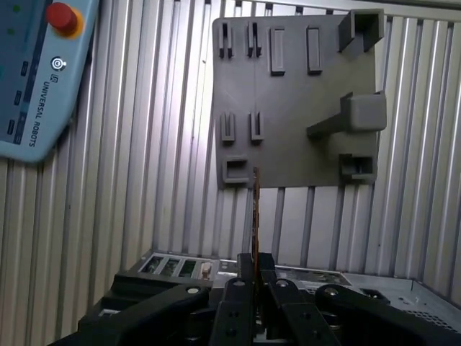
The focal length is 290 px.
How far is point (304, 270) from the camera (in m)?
0.365
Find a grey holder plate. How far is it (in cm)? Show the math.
Position in the image: (284, 76)
Edges: (296, 17), (301, 186)
Apparent span = sqrt((301 - 296)^2 + (186 - 17)^2) = 169 px
Actual span ≈ 21.4 cm
Distance = focal length * actual span / apparent span = 290 * 21.4 / 169 = 36.7 cm
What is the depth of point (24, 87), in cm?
33.9
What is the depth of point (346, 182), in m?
0.369
